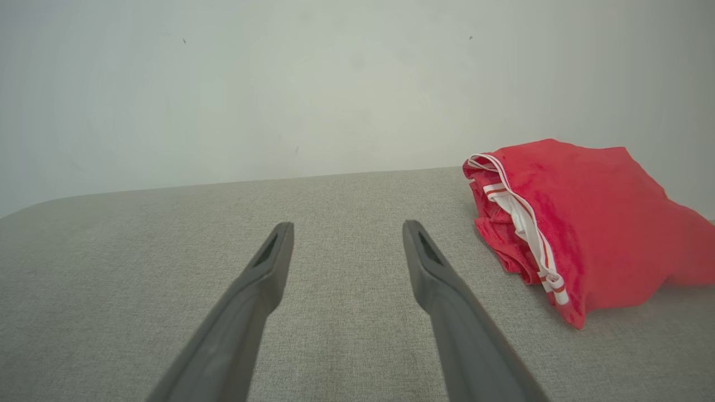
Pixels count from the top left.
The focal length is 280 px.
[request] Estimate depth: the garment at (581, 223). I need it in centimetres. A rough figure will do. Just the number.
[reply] 23
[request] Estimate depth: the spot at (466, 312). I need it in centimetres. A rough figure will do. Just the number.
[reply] 7
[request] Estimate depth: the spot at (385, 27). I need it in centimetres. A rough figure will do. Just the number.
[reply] 53
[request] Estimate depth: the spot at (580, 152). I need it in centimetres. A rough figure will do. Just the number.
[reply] 28
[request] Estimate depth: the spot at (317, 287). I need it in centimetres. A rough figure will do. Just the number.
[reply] 25
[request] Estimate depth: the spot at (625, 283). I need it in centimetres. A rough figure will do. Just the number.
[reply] 19
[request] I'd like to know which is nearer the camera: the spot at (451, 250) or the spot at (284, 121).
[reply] spot at (451, 250)
